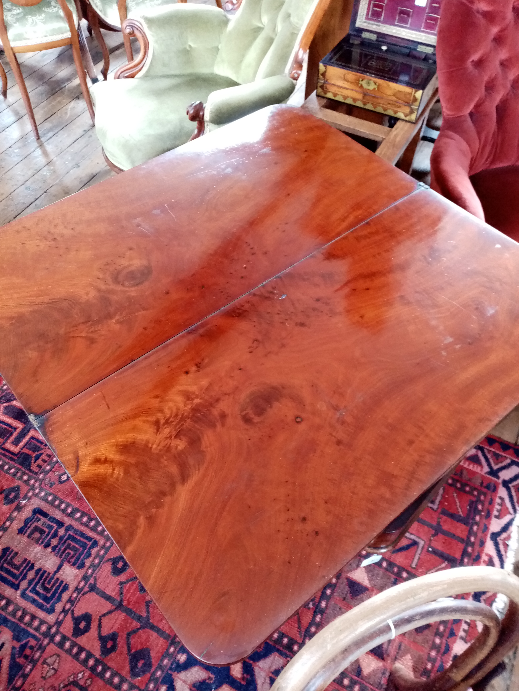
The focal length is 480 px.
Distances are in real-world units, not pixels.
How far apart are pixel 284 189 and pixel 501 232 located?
0.54 metres

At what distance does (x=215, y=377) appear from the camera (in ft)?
2.84

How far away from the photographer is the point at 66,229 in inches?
43.2

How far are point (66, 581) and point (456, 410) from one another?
1122 mm

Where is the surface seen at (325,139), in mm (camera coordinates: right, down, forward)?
(178, -556, 1307)

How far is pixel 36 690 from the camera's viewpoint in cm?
117

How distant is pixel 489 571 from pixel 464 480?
1037 millimetres

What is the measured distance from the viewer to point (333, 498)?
0.72 m

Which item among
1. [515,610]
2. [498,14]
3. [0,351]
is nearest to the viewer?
[515,610]

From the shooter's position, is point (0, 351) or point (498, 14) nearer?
point (0, 351)

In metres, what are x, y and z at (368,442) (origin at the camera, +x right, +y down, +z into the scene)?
(0.18, 0.16, 0.78)

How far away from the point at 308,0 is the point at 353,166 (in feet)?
2.84

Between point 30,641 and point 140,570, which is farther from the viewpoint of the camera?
point 30,641

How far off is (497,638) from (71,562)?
1.13 m

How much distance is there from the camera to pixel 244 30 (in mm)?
1938

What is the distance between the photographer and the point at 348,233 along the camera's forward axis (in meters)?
1.09

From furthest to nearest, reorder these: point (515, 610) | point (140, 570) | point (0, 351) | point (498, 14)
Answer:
point (498, 14), point (0, 351), point (140, 570), point (515, 610)

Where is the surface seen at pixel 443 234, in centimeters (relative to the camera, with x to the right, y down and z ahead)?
(41, -25, 108)

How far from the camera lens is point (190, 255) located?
1.05 metres

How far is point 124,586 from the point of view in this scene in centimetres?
130

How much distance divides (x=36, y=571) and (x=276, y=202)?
1.18 m

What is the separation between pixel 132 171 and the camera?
4.04 ft

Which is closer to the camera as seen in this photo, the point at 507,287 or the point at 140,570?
the point at 140,570
